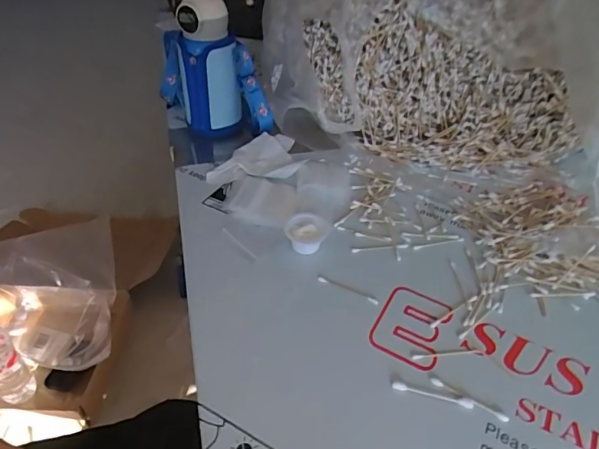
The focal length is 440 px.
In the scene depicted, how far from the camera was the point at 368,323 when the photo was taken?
46.7 centimetres

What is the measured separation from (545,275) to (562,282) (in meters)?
0.02

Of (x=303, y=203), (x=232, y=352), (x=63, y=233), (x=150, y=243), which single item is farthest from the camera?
(x=150, y=243)

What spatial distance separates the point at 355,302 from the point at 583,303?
25.5cm

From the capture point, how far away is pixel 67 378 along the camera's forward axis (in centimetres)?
88.1

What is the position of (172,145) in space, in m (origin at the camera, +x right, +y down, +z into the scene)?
(-0.204, -0.128, 0.713)

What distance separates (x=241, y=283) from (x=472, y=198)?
0.35m

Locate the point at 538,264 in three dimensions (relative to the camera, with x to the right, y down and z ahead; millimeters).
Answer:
(286, 48, 529)

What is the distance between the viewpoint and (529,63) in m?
0.68

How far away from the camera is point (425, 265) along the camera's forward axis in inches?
20.79

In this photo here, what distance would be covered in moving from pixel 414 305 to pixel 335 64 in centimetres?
38.6

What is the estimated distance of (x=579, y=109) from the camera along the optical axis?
2.148 ft

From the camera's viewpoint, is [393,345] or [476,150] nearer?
[393,345]

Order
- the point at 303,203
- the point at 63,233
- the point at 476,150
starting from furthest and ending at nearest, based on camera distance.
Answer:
the point at 63,233 → the point at 476,150 → the point at 303,203

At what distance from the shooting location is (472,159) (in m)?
0.68

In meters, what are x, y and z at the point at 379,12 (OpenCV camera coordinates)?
(0.119, -0.317, 0.663)

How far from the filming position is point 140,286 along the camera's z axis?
1.00 m

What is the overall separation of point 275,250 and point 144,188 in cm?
152.0

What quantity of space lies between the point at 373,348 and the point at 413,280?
4.12 inches

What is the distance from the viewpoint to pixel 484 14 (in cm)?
65.5

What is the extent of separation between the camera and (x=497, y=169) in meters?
0.67

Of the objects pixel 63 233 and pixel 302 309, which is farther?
pixel 63 233

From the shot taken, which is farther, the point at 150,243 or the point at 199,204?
the point at 150,243
